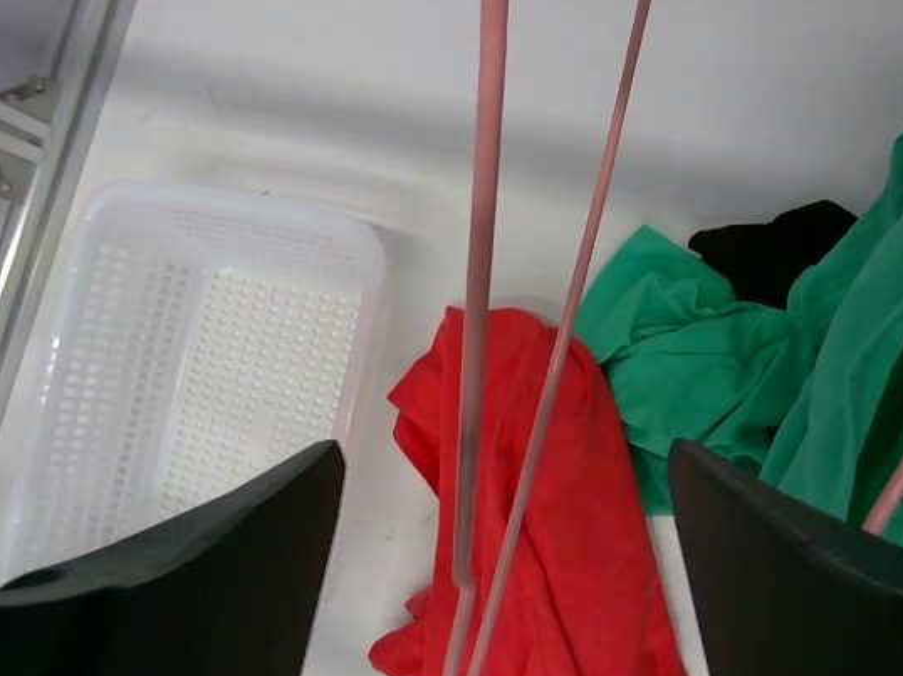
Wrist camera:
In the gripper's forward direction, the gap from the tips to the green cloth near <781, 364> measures 18 centimetres.
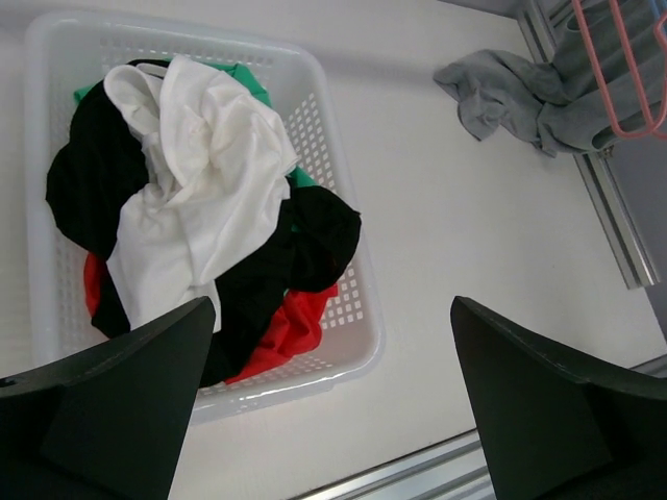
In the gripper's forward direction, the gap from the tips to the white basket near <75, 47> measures 29 centimetres.
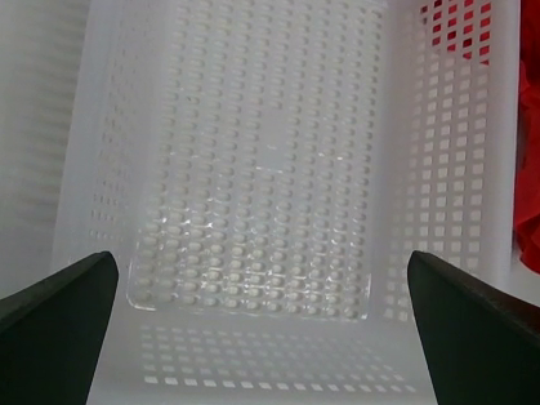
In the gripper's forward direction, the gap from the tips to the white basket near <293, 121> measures 21 centimetres.
